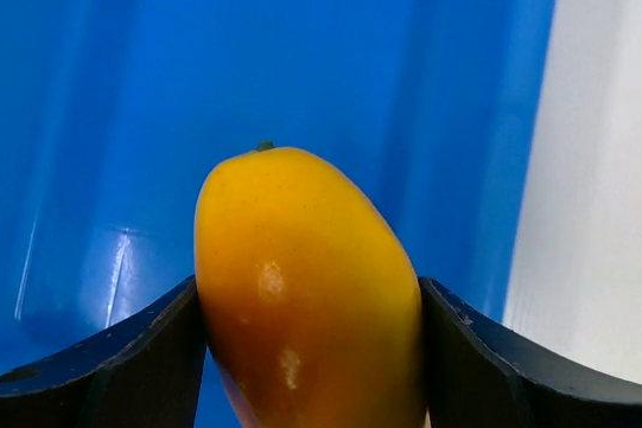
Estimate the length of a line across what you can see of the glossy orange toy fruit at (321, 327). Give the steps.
True size ≈ 5.7 cm
Endpoints: (209, 339), (420, 318)
Size in the image = √((420 − 209)² + (339 − 318)²) = 212 px
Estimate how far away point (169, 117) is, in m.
0.305
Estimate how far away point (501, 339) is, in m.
0.094
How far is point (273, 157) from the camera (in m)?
0.129
